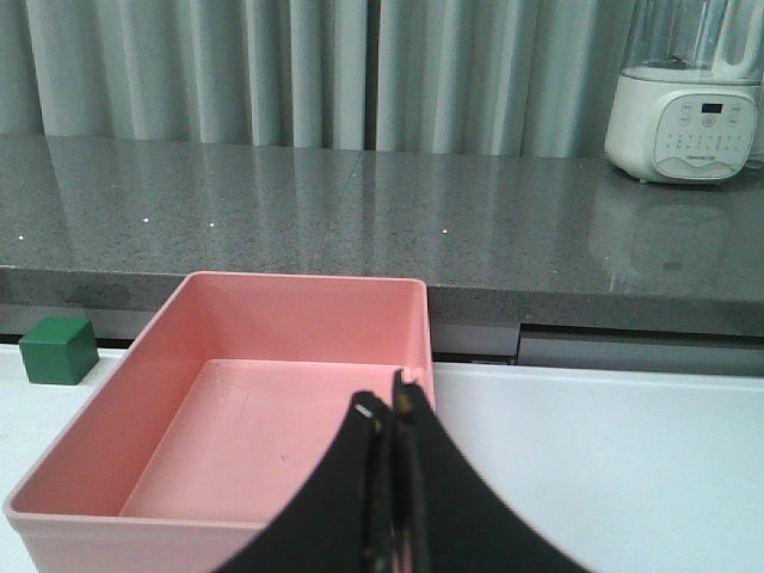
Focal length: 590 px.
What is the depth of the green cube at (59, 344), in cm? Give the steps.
Physical size: about 6.7 cm
Opposite edges: (59, 318), (59, 383)
Apparent size = 383 - 318 = 65 px
Depth = focal length * physical size / apparent size = 590 * 6.7 / 65 = 60.8 cm
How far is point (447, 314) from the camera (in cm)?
62.2
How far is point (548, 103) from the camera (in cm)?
117.5
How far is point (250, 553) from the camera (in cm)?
6.5
